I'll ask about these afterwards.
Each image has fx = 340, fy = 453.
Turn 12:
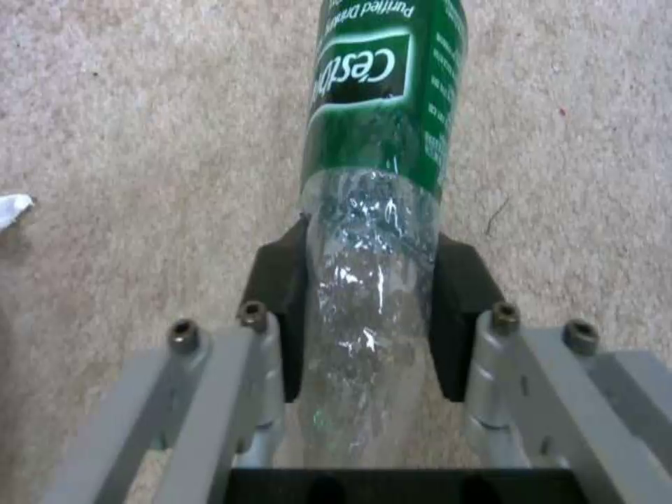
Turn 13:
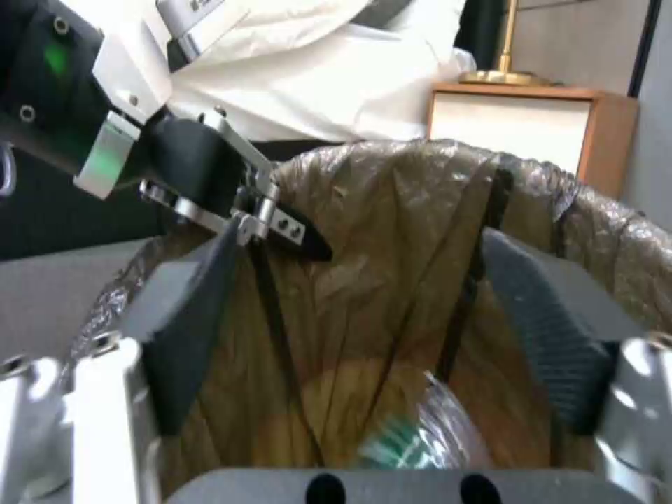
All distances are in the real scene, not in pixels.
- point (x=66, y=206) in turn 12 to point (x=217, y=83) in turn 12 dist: 3 inches
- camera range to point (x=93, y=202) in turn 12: 6 inches
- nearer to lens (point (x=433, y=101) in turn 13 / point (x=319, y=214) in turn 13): point (x=319, y=214) in turn 13
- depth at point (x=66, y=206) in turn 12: 6 inches
